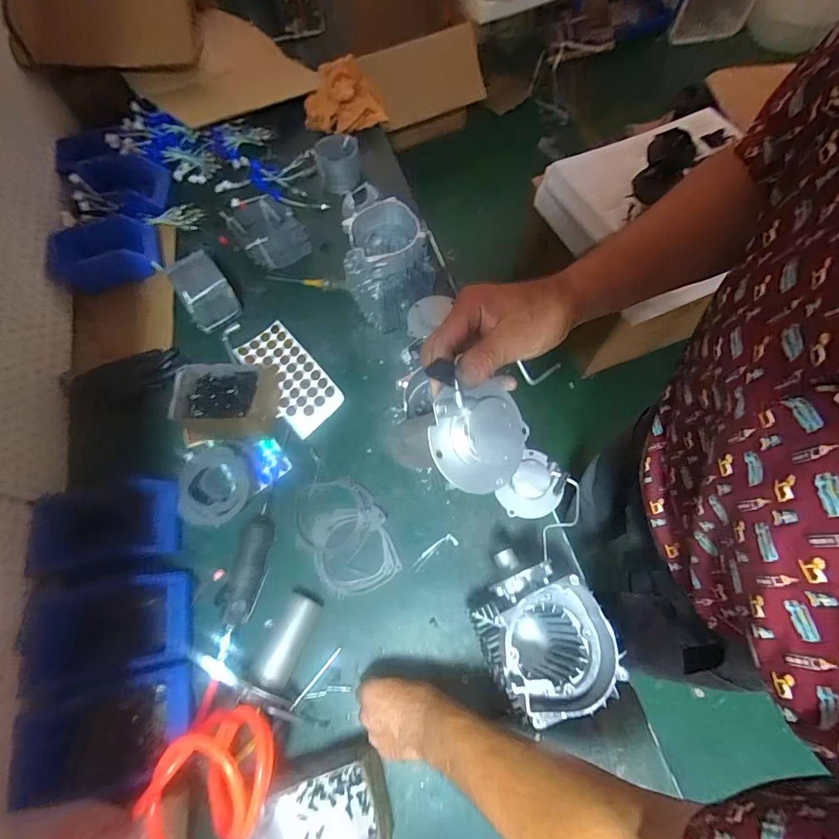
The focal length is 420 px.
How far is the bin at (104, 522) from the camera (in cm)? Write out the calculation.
Edges: (28, 538), (179, 512)
Physical size ≈ 23.1 cm
Size in the image = √((179 − 28)² + (538 − 512)²) = 153 px
Depth = focal length × physical size ÷ size in the image = 420 × 23.1 ÷ 153 = 63.4 cm
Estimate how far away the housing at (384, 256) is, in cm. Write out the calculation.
Edges: (389, 197), (389, 332)
Physical size ≈ 23.3 cm
Size in the image = 332 − 197 = 135 px
Depth = focal length × physical size ÷ size in the image = 420 × 23.3 ÷ 135 = 72.5 cm
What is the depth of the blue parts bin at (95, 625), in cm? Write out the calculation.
Edges: (20, 647), (192, 608)
Physical size ≈ 24.1 cm
Size in the image = √((192 − 20)² + (647 − 608)²) = 176 px
Depth = focal length × physical size ÷ size in the image = 420 × 24.1 ÷ 176 = 57.5 cm
